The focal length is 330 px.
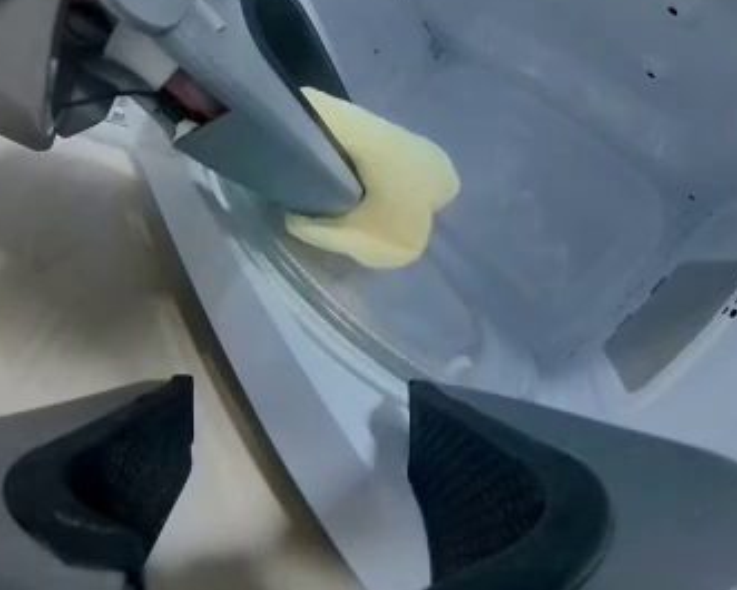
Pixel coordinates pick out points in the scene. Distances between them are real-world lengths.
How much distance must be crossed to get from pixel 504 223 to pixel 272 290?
0.889 feet

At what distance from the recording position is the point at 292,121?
9.8 cm

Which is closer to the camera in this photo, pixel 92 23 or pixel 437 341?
pixel 92 23

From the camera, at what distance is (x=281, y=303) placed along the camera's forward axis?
109 mm

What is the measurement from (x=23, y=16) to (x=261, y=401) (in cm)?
13.3

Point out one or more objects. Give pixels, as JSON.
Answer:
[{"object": "glass microwave turntable plate", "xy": [453, 301]}]

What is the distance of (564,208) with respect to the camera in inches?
11.24

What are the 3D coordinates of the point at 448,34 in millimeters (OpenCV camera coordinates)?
(90, -242, 265)

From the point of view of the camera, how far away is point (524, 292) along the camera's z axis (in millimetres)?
313

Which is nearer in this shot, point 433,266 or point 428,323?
point 428,323

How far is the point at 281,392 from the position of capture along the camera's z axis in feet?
0.336

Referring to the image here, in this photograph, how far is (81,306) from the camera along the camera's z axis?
10.4 centimetres

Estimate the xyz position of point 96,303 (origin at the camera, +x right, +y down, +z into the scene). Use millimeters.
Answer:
(-108, 9, 110)

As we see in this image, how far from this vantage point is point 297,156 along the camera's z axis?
0.105m

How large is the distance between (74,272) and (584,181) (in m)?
0.366

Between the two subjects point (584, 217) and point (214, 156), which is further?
point (584, 217)

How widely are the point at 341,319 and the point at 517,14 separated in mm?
252

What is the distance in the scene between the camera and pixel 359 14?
0.731 feet
